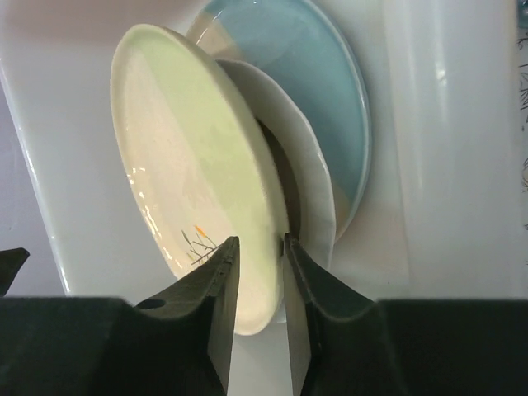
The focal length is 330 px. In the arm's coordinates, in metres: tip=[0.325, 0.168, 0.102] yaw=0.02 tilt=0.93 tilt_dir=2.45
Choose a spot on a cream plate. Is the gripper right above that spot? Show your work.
Cream plate: pixel (200, 169)
Going straight down, the gripper lands at: (318, 219)
Offset right in the picture: about -0.080 m
Offset up in the picture: about 0.019 m
Picture right, in the arm's axes = (cos(yaw), sin(yaw)) = (cos(0.02), sin(0.02)) = (1.000, 0.020)
Picture up, in the arm's axes = (-sin(yaw), cos(yaw)) = (-0.020, 1.000)
Move = offset right * picture right + offset up * picture up = -0.080 * (1.000, 0.020) + 0.019 * (-0.020, 1.000) = (-0.080, 0.017) m
Target = tip + move = (0.325, 0.168) + (-0.080, 0.017) = (0.245, 0.185) m
Distance to move = sqrt((-0.080)^2 + 0.017^2) = 0.082 m
Lined up (within 0.02 m)? 0.082 >= 0.02, so no
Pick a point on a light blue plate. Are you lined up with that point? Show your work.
Light blue plate: pixel (286, 37)
Going straight down, the gripper lands at: (318, 219)
Offset right in the picture: about -0.054 m
Offset up in the picture: about 0.100 m
Picture right, in the arm's axes = (cos(yaw), sin(yaw)) = (cos(0.02), sin(0.02)) = (1.000, 0.020)
Picture up, in the arm's axes = (-sin(yaw), cos(yaw)) = (-0.020, 1.000)
Move = offset right * picture right + offset up * picture up = -0.054 * (1.000, 0.020) + 0.100 * (-0.020, 1.000) = (-0.056, 0.099) m
Target = tip + move = (0.325, 0.168) + (-0.056, 0.099) = (0.269, 0.267) m
Distance to move = sqrt((-0.056)^2 + 0.099^2) = 0.114 m
Lined up (within 0.02 m)? 0.114 >= 0.02, so no
